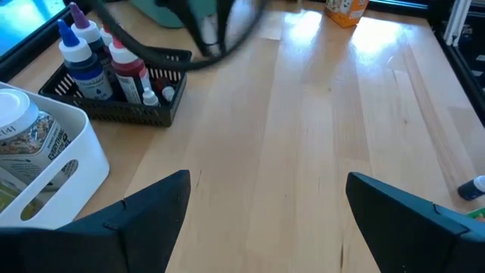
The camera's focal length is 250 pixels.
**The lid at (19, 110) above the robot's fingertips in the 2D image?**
Yes

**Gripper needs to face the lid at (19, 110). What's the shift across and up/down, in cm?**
Left by 18.6 cm; up by 1.2 cm

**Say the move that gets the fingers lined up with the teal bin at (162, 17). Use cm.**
Left by 16.3 cm; up by 11.1 cm

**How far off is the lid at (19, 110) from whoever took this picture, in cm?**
18.9 cm

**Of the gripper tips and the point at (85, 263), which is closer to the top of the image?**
The gripper tips

